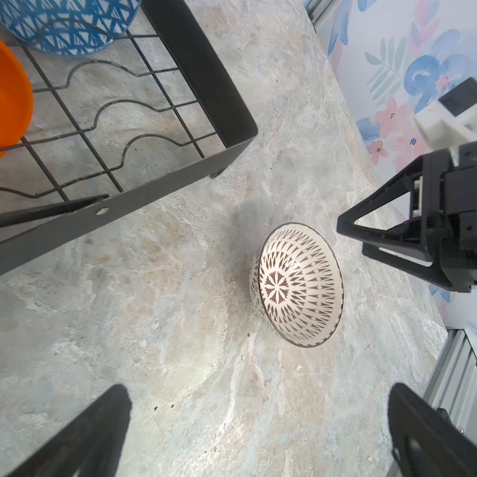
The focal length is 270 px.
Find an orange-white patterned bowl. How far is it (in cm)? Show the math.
Location: (295, 279)
Edges: (256, 254), (341, 313)
Apparent size = √((341 − 256)² + (313 − 254)²) = 103 px
True size ≈ 11.3 cm
Depth = focal length × true size ÷ apparent size = 270 × 11.3 ÷ 103 = 29.6 cm
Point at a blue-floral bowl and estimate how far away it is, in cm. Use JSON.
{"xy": [65, 27], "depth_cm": 23.0}
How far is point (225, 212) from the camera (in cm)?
30.0
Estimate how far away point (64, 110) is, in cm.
21.6
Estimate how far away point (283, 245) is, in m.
0.30
